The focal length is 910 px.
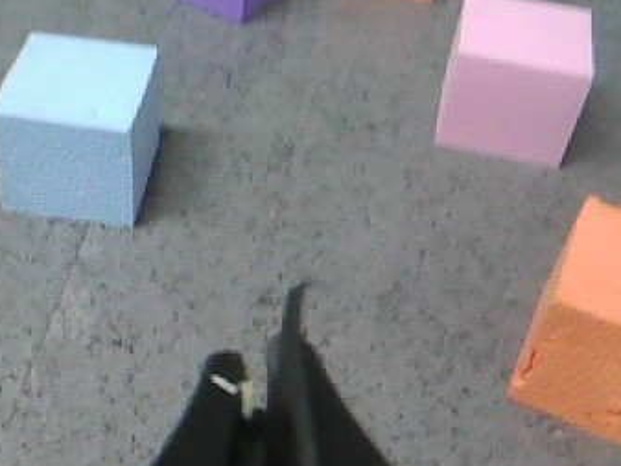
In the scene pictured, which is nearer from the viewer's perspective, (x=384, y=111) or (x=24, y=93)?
(x=24, y=93)

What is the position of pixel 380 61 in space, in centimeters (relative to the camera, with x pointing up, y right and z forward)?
(9.7, 4.0, 51.4)

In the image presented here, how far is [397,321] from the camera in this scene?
382 millimetres

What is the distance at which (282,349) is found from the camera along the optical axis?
0.12 meters

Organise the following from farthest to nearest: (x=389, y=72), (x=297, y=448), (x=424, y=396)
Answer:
1. (x=389, y=72)
2. (x=424, y=396)
3. (x=297, y=448)

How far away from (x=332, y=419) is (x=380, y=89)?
414 mm

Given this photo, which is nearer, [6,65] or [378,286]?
[378,286]

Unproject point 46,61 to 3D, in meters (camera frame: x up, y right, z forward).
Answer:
(0.075, -0.115, 0.387)

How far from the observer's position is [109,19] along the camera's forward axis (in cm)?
51.6

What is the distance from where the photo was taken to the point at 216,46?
0.51 metres

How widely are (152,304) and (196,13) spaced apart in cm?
22.4

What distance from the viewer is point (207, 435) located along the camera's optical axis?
0.09 m

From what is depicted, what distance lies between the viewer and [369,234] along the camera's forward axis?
0.42 meters

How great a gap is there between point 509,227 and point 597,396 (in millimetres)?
108

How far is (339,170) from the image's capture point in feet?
1.46

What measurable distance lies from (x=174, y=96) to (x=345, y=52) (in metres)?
0.11

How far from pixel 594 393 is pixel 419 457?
0.07m

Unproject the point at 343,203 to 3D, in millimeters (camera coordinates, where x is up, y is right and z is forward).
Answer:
(14, 16, 429)

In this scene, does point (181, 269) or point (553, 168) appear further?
point (553, 168)

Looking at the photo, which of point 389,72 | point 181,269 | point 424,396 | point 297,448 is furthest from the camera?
point 389,72

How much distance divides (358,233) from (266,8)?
0.19 metres

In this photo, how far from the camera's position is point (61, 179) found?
38.4 cm

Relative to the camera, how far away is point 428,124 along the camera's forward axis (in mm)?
477
